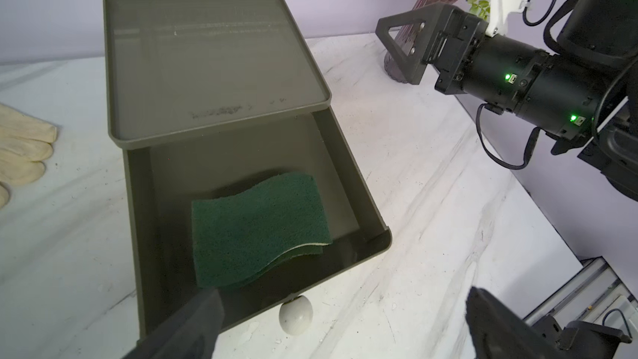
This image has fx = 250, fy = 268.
1. What does the sponge at (264, 226) measure across?
[a] 201 mm
[b] 348 mm
[c] 116 mm
[d] 67 mm
d
2. What depth does the camera see the round pale knob at (296, 310) at?
[a] 436 mm
[b] 208 mm
[c] 915 mm
b
